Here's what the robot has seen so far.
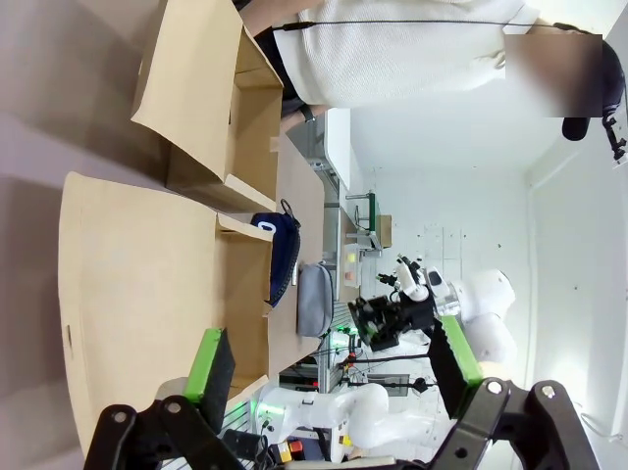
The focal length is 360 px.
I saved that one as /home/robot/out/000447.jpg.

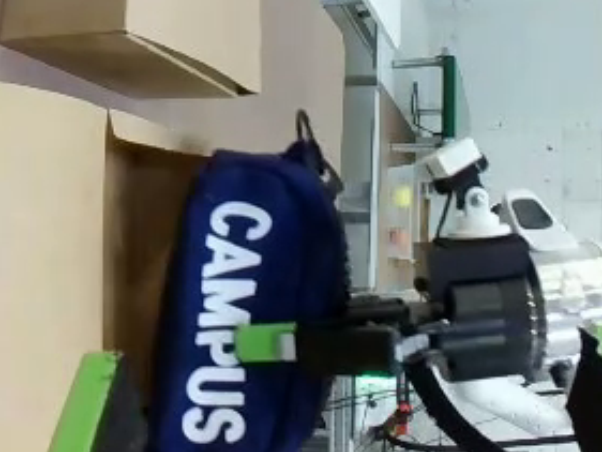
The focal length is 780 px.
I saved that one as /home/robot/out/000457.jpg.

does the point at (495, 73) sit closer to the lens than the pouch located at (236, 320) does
no
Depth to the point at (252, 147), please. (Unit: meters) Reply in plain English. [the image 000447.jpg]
About 0.61m from the camera.
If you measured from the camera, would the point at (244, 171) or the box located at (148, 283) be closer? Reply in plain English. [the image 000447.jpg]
It's the box located at (148, 283).
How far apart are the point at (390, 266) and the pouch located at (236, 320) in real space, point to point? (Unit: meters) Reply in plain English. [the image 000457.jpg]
Approximately 1.91m.
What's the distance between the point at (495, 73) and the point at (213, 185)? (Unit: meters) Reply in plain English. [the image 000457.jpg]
approx 3.30m
